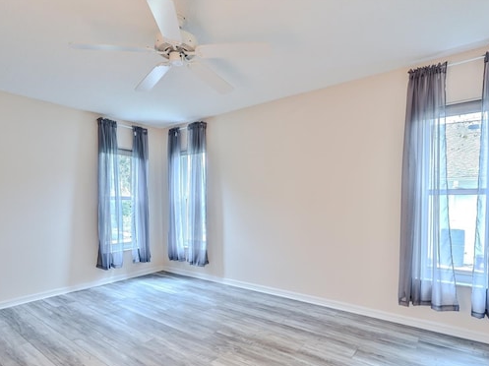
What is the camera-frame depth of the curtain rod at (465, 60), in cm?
260.5
